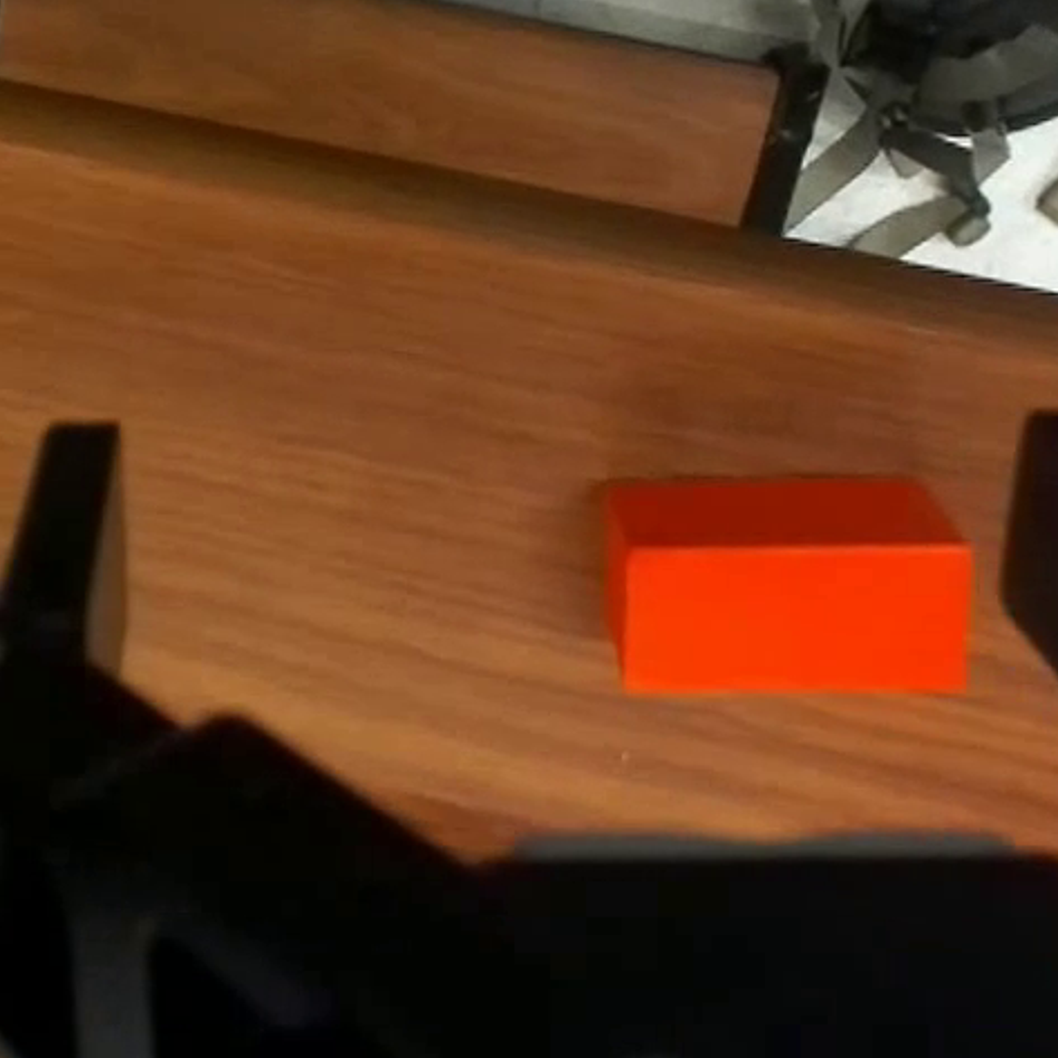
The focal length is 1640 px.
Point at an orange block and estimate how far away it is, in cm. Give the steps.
Position in the image: (792, 584)
Opposite edges: (608, 587), (970, 583)
Size in the image = √((970 - 608)² + (587 - 583)²) = 362 px
Real size ≈ 6.6 cm
Distance = focal length × real size / size in the image = 1640 × 6.6 / 362 = 29.9 cm
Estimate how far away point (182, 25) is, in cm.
107.7
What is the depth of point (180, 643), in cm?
34.3
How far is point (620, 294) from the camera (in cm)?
31.5
